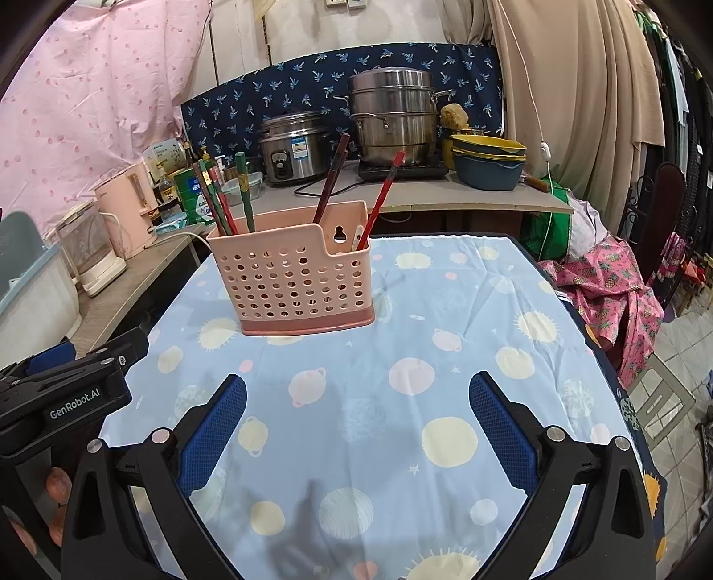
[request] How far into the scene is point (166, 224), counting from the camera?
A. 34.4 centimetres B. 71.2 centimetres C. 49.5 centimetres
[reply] B
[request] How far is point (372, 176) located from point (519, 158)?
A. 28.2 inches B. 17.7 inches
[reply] B
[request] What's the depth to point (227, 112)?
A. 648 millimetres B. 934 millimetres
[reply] B
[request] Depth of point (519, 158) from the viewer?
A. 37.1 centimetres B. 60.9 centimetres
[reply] B
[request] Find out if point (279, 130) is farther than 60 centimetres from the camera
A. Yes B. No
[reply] A
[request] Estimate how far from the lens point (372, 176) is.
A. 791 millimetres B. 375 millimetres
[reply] A
